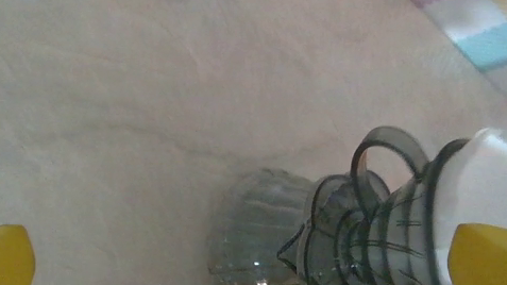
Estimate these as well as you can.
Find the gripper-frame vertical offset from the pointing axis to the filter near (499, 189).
down 4.1 centimeters

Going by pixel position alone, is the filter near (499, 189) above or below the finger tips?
above

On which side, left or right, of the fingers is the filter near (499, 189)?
right

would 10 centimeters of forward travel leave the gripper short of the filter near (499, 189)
no

